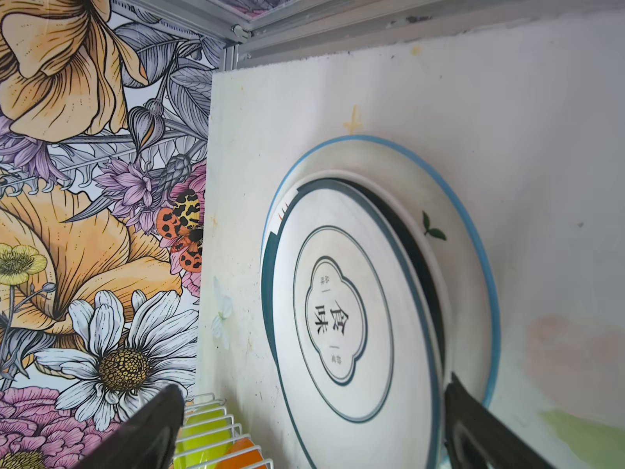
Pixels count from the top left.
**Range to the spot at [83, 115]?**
About 35.3 cm.

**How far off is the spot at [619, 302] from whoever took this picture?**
About 9.7 cm.

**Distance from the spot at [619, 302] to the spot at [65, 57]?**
About 52.6 cm.

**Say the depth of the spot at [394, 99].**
About 16.8 cm.

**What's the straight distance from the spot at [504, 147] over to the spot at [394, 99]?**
About 7.1 cm.

